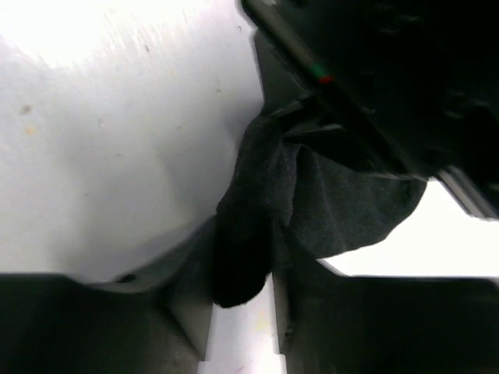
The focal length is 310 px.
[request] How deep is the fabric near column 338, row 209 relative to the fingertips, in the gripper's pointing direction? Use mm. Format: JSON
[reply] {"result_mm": 27}
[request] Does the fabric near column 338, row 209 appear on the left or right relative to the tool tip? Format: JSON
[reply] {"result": "right"}
